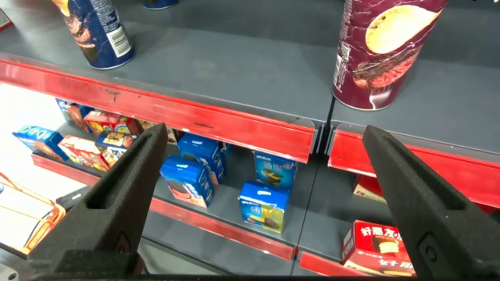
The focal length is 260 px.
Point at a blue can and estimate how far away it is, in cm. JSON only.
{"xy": [92, 22], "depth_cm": 30.8}
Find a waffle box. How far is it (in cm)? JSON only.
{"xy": [41, 139], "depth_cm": 70.8}
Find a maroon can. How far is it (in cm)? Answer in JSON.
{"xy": [387, 26], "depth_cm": 19.6}
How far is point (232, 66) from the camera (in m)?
0.334
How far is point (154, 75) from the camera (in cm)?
33.9
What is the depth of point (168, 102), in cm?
31.0
